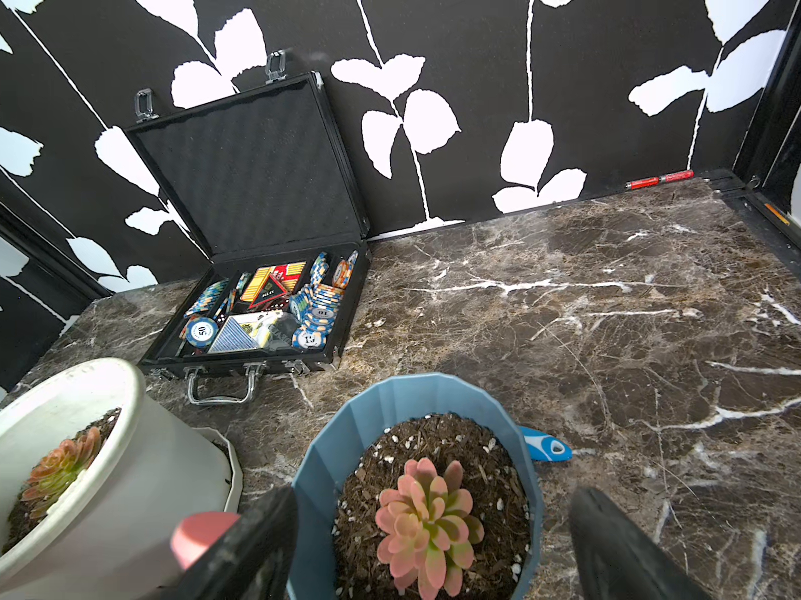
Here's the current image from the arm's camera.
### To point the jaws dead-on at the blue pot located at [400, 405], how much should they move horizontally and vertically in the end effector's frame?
left by 2.2 cm, down by 7.6 cm

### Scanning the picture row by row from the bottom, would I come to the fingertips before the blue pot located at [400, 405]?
yes

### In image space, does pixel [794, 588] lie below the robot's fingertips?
yes

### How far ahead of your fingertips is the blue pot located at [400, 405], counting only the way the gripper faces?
about 12.2 cm

